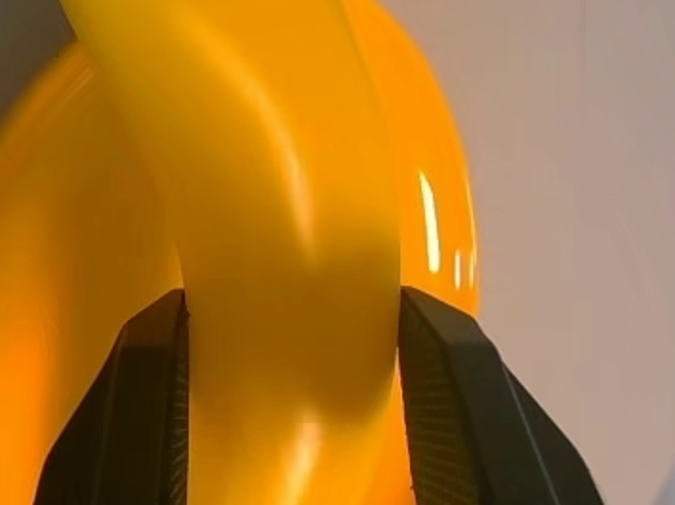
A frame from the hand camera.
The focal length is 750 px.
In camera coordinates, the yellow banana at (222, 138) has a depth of 10.8cm.
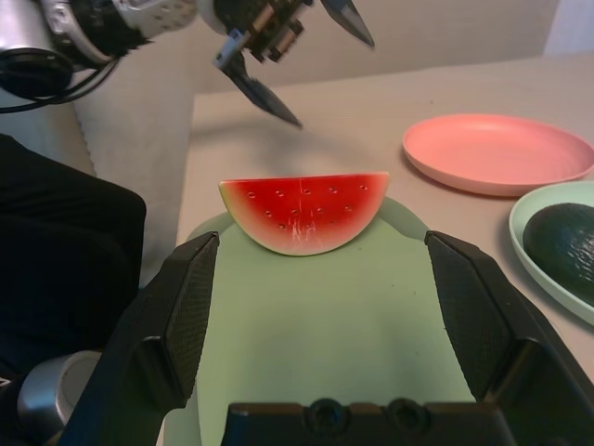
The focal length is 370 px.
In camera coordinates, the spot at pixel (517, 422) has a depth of 8.1cm.
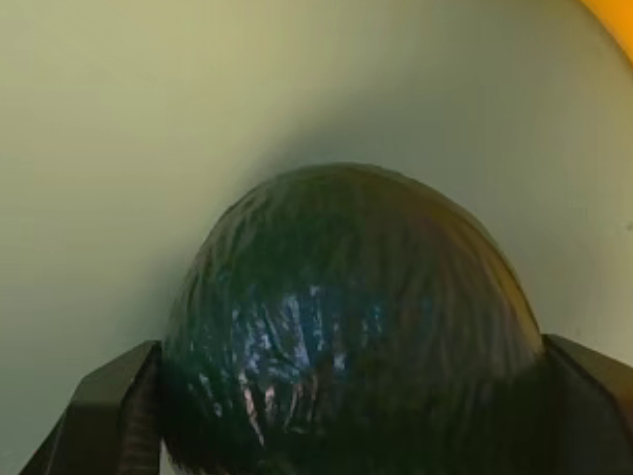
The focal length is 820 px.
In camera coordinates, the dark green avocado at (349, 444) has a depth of 10.5cm.
